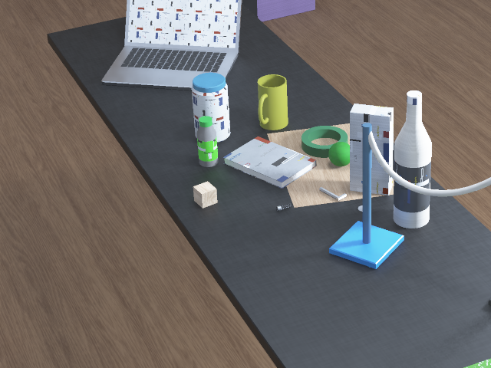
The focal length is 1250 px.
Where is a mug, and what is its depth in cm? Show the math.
Pixel: (272, 102)
Edges: (271, 74), (273, 129)
Span in pixels = √((273 − 271)² + (129 − 74)²) = 55 px
Physical span ≈ 13.3 cm
Distance = focal length × physical span ÷ span in pixels = 1250 × 13.3 ÷ 55 = 302.3 cm
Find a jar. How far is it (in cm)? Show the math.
Pixel: (212, 103)
Edges: (193, 108), (228, 106)
Span in pixels = √((228 − 193)² + (108 − 106)²) = 35 px
Physical span ≈ 8.1 cm
Distance = focal length × physical span ÷ span in pixels = 1250 × 8.1 ÷ 35 = 289.3 cm
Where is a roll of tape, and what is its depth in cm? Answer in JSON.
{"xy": [318, 134], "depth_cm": 296.5}
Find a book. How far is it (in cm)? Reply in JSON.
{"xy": [270, 162], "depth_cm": 285.7}
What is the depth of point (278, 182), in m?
2.792
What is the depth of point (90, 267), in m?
3.945
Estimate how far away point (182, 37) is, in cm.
338.8
